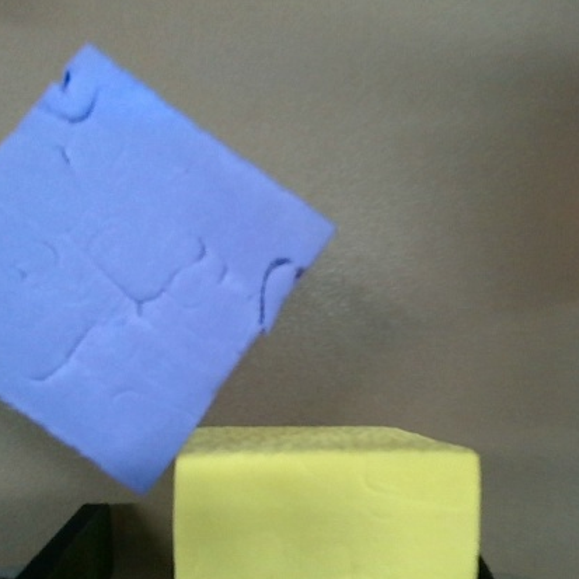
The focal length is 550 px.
Guess how far the yellow block is from the lens. Tell me briefly.
Along the camera's viewing axis, the yellow block is 100 mm out.

How far do I shift left or right to line up with the yellow block? Tell me briefly.
Measured left/right from the fingertips, the yellow block sits 14 mm right.

